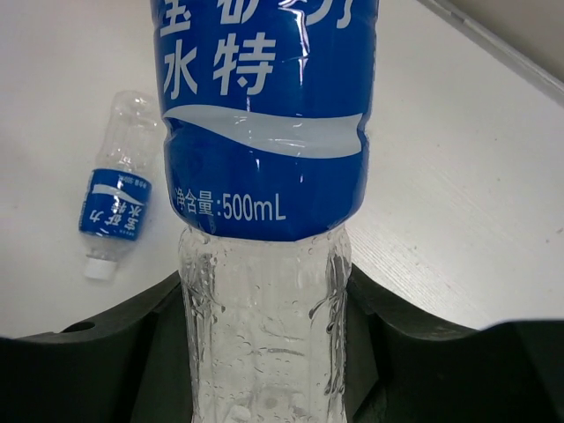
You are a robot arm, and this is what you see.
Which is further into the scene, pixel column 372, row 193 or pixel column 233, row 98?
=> pixel column 372, row 193
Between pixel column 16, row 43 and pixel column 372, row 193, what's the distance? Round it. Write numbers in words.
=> twenty inches
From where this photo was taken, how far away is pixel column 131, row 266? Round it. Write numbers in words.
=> sixteen inches
